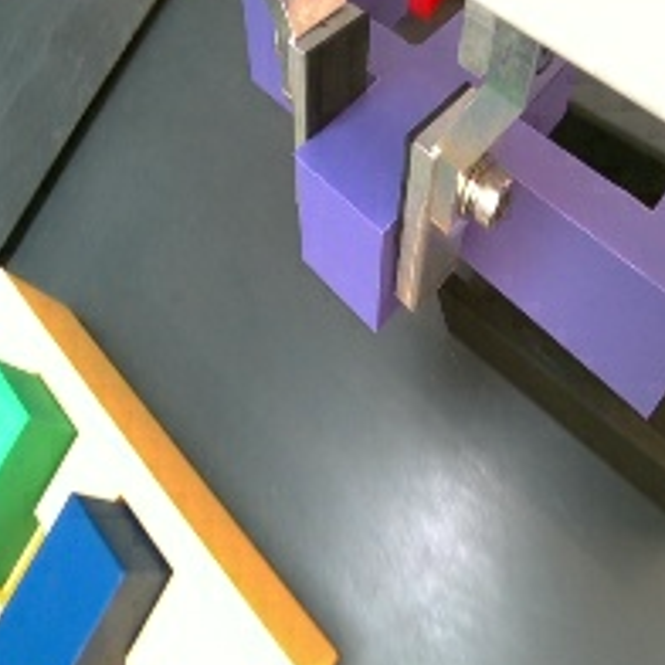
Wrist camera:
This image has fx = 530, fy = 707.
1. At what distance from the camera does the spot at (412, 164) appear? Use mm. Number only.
124
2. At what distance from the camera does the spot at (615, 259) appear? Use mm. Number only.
133
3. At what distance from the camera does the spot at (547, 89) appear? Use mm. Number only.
176
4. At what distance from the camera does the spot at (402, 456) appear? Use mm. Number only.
252
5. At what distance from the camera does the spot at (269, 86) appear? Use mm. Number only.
207
